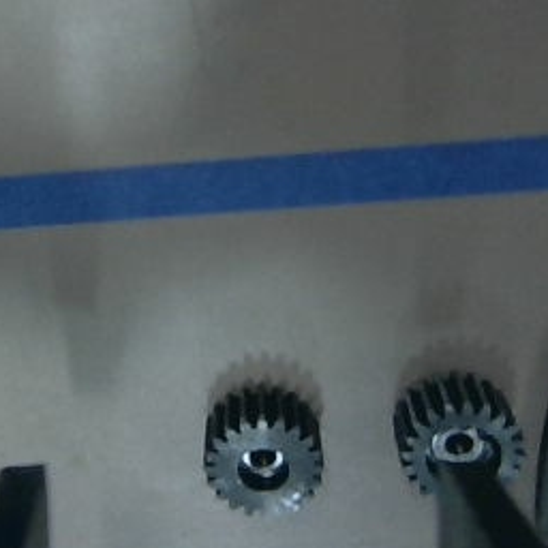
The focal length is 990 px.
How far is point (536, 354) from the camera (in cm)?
17.9
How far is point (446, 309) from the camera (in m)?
0.177
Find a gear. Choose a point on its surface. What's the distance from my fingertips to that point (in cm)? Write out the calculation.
Where the fingertips would meet: at (241, 512), depth ≈ 16.0 cm
Gear: at (266, 457), depth ≈ 18.4 cm
Ahead = object depth − fingertip depth = 18.4 − 16.0 = 2.4 cm
Right of the fingertips ≈ 0.7 cm
Down from the fingertips ≈ -0.2 cm
Distance = √(ahead² + right² + down²) = √(2.4² + 0.7² + (-0.2)²) = 2.5 cm
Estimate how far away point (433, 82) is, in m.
0.164
